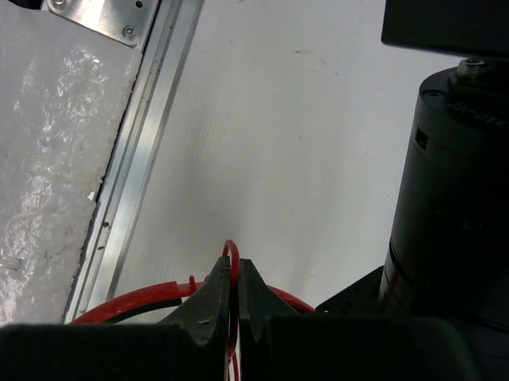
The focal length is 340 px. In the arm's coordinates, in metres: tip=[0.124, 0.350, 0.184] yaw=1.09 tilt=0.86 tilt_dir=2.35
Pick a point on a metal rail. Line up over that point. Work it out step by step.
Metal rail: pixel (134, 164)
Spot straight below the gripper: (164, 227)
Offset right in the picture ≈ -0.028 m
Offset up in the picture ≈ 0.061 m
Picture right, in the arm's axes = (cos(yaw), sin(yaw)) = (cos(1.09), sin(1.09)) = (0.462, 0.887)
Picture up, in the arm's axes = (-sin(yaw), cos(yaw)) = (-0.887, 0.462)
Move = offset right × picture right + offset up × picture up = -0.028 × (0.462, 0.887) + 0.061 × (-0.887, 0.462) = (-0.067, 0.003) m
Goal = tip + move = (0.124, 0.350) + (-0.067, 0.003) = (0.057, 0.353) m
Distance to move = √((-0.067)² + 0.003²) = 0.067 m
Lined up before the move (within 0.02 m)? 0.067 ≥ 0.02, so no
